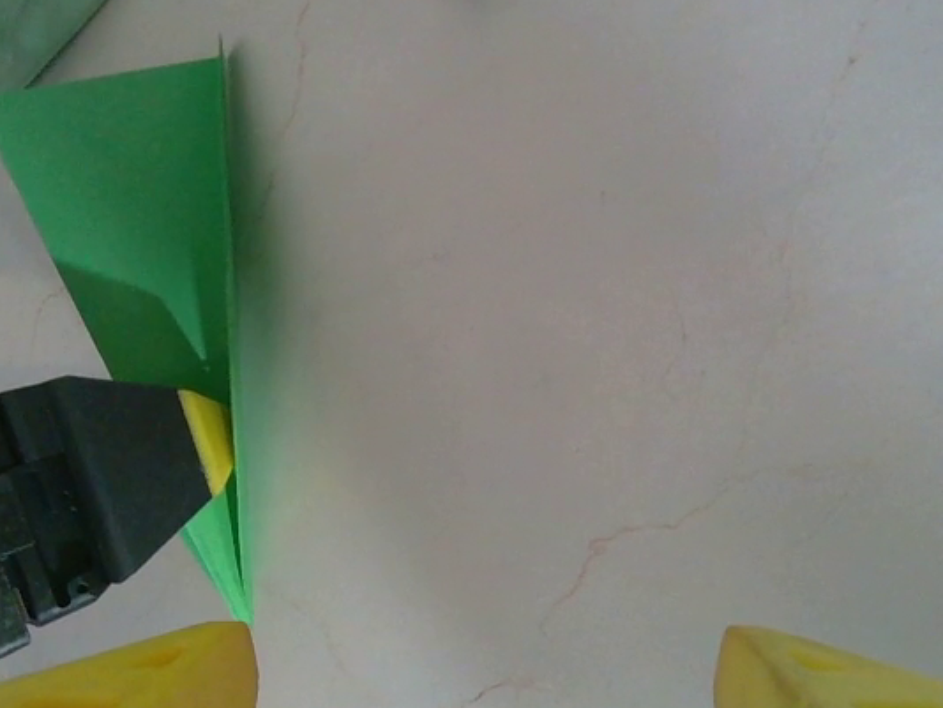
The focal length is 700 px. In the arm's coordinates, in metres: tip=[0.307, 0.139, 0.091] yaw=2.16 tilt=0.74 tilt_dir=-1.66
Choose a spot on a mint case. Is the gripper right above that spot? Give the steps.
Mint case: pixel (22, 22)
Spot straight below the gripper: (686, 550)
Offset right in the image ≈ -0.278 m
Offset up in the image ≈ 0.192 m
Image right, in the arm's axes = (cos(yaw), sin(yaw)) = (cos(2.16), sin(2.16)) = (-0.556, 0.831)
Image up, in the arm's axes = (-sin(yaw), cos(yaw)) = (-0.831, -0.556)
Move = offset right × image right + offset up × image up = -0.278 × (-0.556, 0.831) + 0.192 × (-0.831, -0.556) = (-0.005, -0.338) m
Target = tip + move = (0.307, 0.139) + (-0.005, -0.338) = (0.302, -0.199) m
Length of the move = √((-0.005)² + (-0.338)²) = 0.338 m
Lined up (within 0.02 m)? 0.338 ≥ 0.02, so no
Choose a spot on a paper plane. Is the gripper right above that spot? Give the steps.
Paper plane: pixel (136, 182)
Spot straight below the gripper: (686, 550)
Offset right in the image ≈ -0.197 m
Offset up in the image ≈ 0.111 m
Image right, in the arm's axes = (cos(yaw), sin(yaw)) = (cos(2.16), sin(2.16)) = (-0.556, 0.831)
Image up, in the arm's axes = (-sin(yaw), cos(yaw)) = (-0.831, -0.556)
Move = offset right × image right + offset up × image up = -0.197 × (-0.556, 0.831) + 0.111 × (-0.831, -0.556) = (0.017, -0.225) m
Target = tip + move = (0.307, 0.139) + (0.017, -0.225) = (0.324, -0.086) m
Length of the move = √(0.017² + (-0.225)²) = 0.226 m
Lined up (within 0.02 m)? 0.226 ≥ 0.02, so no
